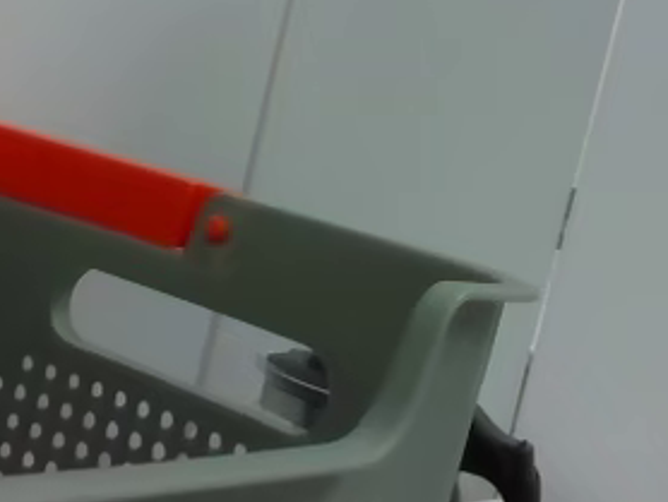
[request] Depth check: is the point at (412,270) in front of the point at (200,159) from the camera's point of view? Write 1 for yes and 0 for no.
[reply] 1
[request] Depth check: is the point at (315,80) in front of the point at (630,135) from the camera's point of view? Write 1 for yes and 0 for no.
[reply] 1
[request] Depth check: is the point at (66,222) in front of the point at (349,455) from the camera's point of view? Write 1 for yes and 0 for no.
[reply] 0
[request] Depth estimate for the point at (279,178), please.
[reply] About 27.4 inches.
